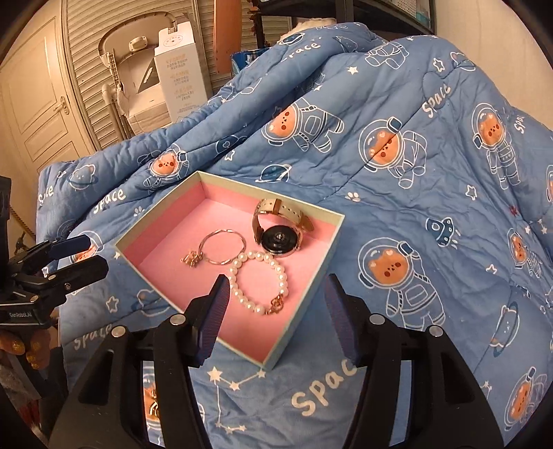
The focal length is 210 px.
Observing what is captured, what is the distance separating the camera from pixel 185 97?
0.458 m

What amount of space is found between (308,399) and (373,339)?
0.112 metres

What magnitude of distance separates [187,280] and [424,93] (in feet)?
1.248

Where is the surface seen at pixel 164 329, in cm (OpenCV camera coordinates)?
(-4.3, 4.1, 6.6)

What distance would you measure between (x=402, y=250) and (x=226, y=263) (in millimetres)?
198

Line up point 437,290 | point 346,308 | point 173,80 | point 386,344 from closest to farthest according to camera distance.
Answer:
point 386,344 < point 346,308 < point 437,290 < point 173,80

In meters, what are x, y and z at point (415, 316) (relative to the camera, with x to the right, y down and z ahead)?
(0.132, 0.089, 0.155)

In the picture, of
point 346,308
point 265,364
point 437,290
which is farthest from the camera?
point 437,290

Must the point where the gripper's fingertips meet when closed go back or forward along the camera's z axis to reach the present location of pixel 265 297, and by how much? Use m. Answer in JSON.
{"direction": "forward", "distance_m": 0.064}

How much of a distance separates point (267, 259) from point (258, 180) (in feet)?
0.467

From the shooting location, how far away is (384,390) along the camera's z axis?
4.0 cm

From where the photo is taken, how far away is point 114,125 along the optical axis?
861 millimetres

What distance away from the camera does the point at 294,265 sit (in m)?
0.216

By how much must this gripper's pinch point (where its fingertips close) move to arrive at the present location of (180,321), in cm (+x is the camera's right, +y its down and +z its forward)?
(-3.9, 0.3, -5.8)

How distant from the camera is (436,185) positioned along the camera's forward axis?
236mm

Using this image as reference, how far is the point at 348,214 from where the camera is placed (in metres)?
0.254

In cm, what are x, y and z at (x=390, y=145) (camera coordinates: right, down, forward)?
(15.5, -10.4, 24.3)

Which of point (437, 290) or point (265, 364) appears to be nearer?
point (265, 364)

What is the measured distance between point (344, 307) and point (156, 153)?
360 millimetres

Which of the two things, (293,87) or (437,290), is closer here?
(437,290)

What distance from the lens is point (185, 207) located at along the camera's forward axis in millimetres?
270

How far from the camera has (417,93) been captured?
0.198 meters

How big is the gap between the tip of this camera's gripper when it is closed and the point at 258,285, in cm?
7.9

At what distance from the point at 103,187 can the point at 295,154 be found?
1.054 ft

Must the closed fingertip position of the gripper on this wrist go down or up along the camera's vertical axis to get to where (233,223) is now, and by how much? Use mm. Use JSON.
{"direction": "up", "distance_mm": 35}

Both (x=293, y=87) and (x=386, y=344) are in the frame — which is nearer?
(x=386, y=344)

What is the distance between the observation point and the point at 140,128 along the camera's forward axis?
0.904 m
